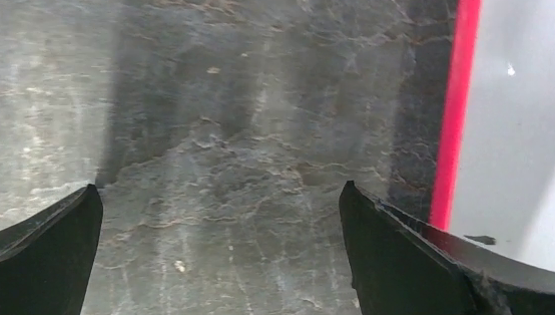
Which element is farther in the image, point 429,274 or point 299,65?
point 299,65

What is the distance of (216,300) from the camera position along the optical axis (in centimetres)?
16.9

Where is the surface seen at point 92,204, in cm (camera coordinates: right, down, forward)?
(-5.9, 1.5, 13.3)

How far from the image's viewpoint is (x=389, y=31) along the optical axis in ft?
0.504

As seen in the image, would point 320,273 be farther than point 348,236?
Yes

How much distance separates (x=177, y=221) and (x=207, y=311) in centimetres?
4.0

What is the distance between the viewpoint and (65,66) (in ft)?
0.444

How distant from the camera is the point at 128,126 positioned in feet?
0.475

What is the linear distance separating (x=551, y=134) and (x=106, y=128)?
0.454 ft

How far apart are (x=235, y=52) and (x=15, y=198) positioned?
93 millimetres

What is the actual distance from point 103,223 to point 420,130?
12.1 centimetres

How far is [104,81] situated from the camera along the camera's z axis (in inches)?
5.48

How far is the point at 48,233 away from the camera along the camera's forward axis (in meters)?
0.098

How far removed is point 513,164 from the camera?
0.452 ft

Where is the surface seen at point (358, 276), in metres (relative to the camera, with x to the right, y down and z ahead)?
(0.024, 0.036, 0.135)

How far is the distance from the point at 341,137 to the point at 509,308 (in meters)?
0.099

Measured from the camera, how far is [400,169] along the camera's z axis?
169mm

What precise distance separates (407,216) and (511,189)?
0.139 ft

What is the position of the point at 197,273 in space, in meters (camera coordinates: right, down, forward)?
(-0.031, 0.044, 0.165)

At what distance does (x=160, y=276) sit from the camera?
0.531 ft

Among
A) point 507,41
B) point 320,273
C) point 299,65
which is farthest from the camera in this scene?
point 320,273

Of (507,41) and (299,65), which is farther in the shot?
(299,65)

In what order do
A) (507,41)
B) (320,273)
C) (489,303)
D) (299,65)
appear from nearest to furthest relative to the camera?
(489,303) < (507,41) < (299,65) < (320,273)
